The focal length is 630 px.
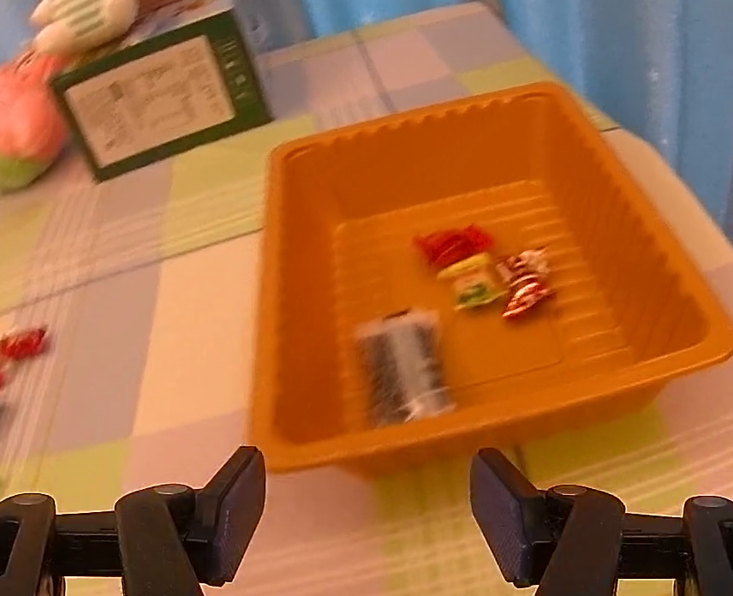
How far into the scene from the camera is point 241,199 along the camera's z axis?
1.747 ft

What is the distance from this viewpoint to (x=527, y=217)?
0.430 meters

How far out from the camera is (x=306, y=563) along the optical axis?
0.288m

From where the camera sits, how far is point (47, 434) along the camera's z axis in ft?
1.278

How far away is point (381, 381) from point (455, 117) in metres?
0.207

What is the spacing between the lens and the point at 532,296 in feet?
1.173

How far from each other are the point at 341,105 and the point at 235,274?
24.3 centimetres

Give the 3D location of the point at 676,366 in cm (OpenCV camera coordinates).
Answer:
(12.6, 2.8, 24.0)

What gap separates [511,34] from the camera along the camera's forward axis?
66.8 cm

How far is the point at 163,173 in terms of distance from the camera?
1.998 feet

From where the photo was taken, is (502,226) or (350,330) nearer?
(350,330)

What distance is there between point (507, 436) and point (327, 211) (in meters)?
0.234

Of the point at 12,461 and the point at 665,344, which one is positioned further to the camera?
the point at 12,461

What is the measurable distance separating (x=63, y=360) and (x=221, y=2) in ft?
1.225

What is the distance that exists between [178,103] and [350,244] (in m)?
0.273

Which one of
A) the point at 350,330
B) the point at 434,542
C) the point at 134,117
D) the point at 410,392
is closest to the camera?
the point at 434,542

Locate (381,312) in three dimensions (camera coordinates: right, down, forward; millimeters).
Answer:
(9, 9, 399)

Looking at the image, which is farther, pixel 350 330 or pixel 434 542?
pixel 350 330

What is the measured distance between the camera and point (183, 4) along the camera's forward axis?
62.7cm

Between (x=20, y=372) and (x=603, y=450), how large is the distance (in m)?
0.411

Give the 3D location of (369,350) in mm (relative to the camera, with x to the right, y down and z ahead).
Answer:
(2, 29, 352)

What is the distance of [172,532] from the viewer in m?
0.082

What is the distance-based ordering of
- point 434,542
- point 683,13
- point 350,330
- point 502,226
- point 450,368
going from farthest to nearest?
point 683,13, point 502,226, point 350,330, point 450,368, point 434,542
